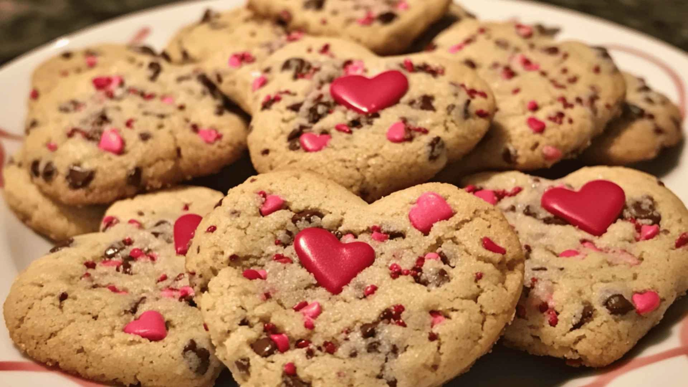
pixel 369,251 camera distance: 21.9 centimetres
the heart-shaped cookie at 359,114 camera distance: 25.1 centimetres
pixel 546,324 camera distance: 22.2 centimetres
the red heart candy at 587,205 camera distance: 24.2 centimetres
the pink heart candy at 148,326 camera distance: 22.2 centimetres
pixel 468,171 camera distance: 26.4 centimetres
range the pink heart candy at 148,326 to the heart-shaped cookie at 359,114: 8.1 centimetres
